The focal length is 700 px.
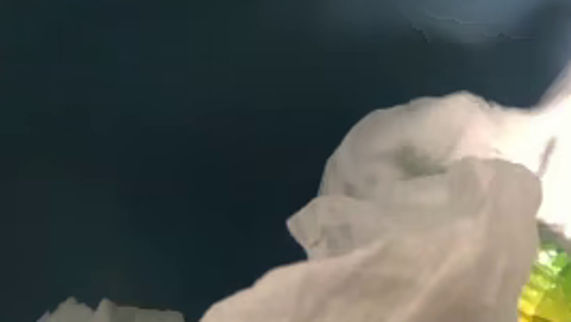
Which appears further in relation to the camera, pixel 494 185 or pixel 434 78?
pixel 434 78

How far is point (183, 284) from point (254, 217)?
0.017 meters

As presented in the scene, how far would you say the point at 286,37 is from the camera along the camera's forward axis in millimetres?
119

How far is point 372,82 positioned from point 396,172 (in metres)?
0.021

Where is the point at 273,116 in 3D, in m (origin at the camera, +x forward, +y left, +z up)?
(0.122, 0.002, 0.008)

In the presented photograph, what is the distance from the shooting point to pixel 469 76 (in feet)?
0.387

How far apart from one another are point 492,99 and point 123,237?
68mm

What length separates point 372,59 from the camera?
0.119 metres

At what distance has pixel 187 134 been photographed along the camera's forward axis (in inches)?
4.83

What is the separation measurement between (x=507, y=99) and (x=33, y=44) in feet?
0.261

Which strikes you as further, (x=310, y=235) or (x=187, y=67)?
(x=187, y=67)

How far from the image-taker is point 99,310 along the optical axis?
123 millimetres

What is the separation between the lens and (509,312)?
86 mm

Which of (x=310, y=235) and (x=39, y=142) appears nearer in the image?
(x=310, y=235)

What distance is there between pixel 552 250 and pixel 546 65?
33 millimetres

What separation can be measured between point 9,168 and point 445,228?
7.5 cm

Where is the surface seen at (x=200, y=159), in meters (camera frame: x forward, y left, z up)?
(0.123, 0.014, 0.000)

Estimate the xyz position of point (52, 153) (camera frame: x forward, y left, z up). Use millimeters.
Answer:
(124, 38, 1)

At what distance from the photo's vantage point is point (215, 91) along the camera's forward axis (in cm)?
12.1

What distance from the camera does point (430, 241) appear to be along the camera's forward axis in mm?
87

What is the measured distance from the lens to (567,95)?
111 millimetres
